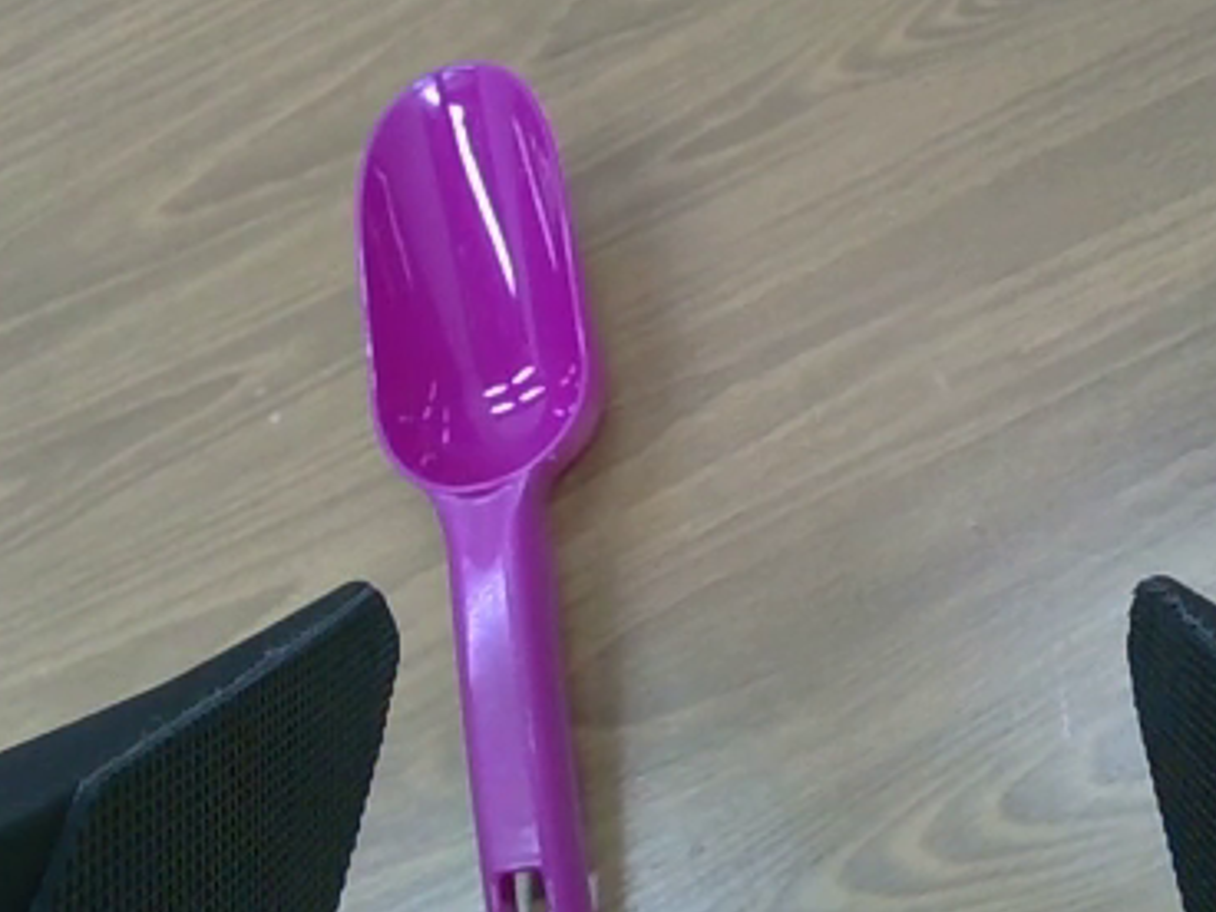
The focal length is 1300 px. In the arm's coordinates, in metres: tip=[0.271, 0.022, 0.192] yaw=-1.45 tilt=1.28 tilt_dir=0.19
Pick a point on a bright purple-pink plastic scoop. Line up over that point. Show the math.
Bright purple-pink plastic scoop: pixel (484, 355)
Where the gripper would land: (943, 808)
Error right in the picture ≈ -0.114 m
Error up in the picture ≈ 0.120 m
Picture right, in the arm's axes = (cos(yaw), sin(yaw)) = (cos(-1.45), sin(-1.45)) = (0.121, -0.993)
Picture up, in the arm's axes = (-sin(yaw), cos(yaw)) = (0.993, 0.121)
Move = error right × picture right + error up × picture up = -0.114 × (0.121, -0.993) + 0.120 × (0.993, 0.121) = (0.105, 0.128) m
Target = tip + move = (0.271, 0.022) + (0.105, 0.128) = (0.376, 0.150) m
Distance to move = √(0.105² + 0.128²) = 0.166 m
Lined up already (within 0.02 m)? 0.166 ≥ 0.02, so no
